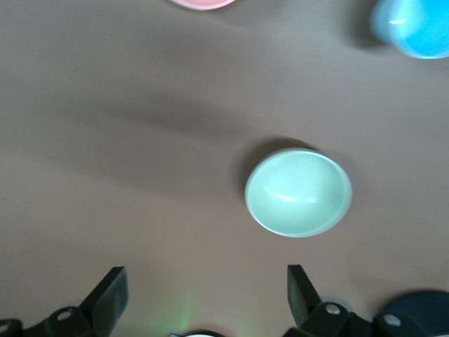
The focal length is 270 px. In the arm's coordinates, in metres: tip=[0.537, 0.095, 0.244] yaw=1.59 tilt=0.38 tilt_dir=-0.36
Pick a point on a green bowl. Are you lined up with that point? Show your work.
Green bowl: pixel (298, 193)
Spot straight below the gripper: (241, 132)
Error right in the image ≈ 0.087 m
Error up in the image ≈ -0.091 m
Image right, in the arm's axes = (cos(yaw), sin(yaw)) = (cos(1.59), sin(1.59)) = (-0.019, 1.000)
Image up, in the arm's axes = (-sin(yaw), cos(yaw)) = (-1.000, -0.019)
Move = error right × image right + error up × image up = 0.087 × (-0.019, 1.000) + (-0.091) × (-1.000, -0.019) = (0.089, 0.089) m
Target = tip + move = (0.537, 0.095) + (0.089, 0.089) = (0.626, 0.184) m
Distance to move = √(0.089² + 0.089²) = 0.126 m
Lined up (within 0.02 m)? 0.126 ≥ 0.02, so no
